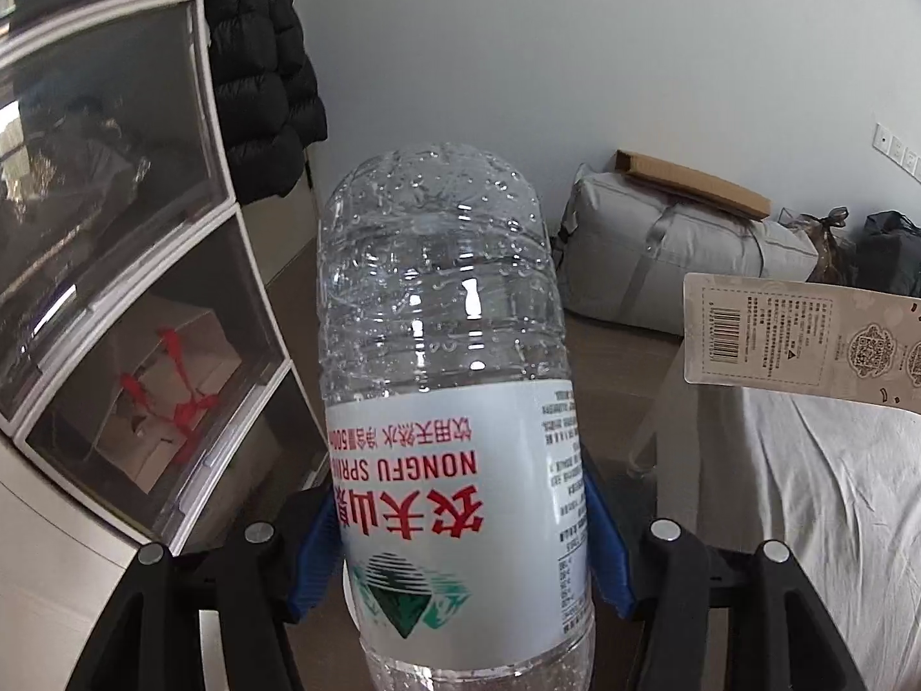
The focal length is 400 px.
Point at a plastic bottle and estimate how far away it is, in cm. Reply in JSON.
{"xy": [448, 389], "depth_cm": 7.4}
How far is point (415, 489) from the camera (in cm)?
7.1
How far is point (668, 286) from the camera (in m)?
0.87
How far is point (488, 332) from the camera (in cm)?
7.7
